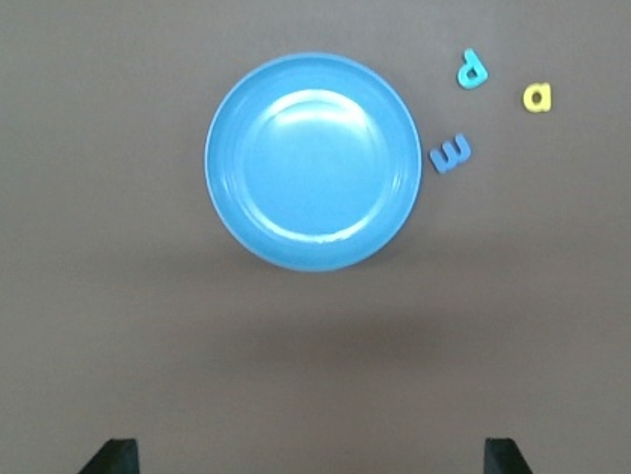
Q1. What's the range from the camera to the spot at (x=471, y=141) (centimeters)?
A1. 54.6 centimeters

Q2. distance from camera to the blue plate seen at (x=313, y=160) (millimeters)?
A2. 553 millimeters

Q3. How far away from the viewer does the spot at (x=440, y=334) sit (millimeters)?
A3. 580 millimeters

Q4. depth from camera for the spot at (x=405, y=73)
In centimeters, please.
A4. 53.9 centimeters

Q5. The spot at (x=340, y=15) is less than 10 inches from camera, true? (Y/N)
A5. N

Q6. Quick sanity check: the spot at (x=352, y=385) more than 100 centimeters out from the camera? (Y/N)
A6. N

